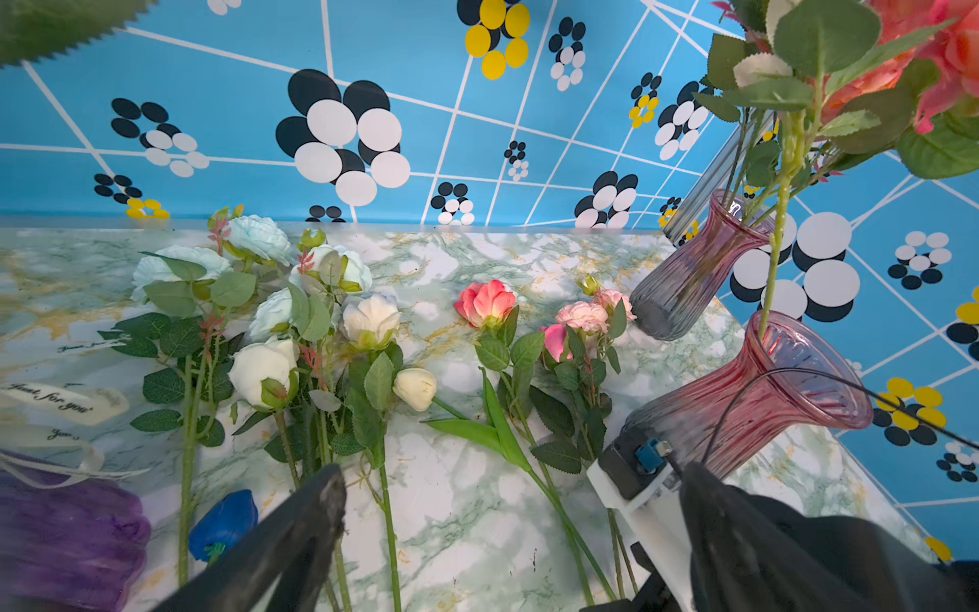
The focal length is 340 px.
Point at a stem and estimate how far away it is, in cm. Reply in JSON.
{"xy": [280, 417], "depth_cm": 30.8}
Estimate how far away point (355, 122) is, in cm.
45.1
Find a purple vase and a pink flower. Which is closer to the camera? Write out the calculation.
Purple vase: pixel (671, 296), depth ≈ 52.4 cm
Pink flower: pixel (484, 304), depth ≈ 43.5 cm
Compare the depths: 43.5 < 52.4
Closer: pink flower
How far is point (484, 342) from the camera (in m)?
0.437
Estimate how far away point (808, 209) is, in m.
0.639
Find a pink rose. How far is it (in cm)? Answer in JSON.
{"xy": [607, 296], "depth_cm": 51.3}
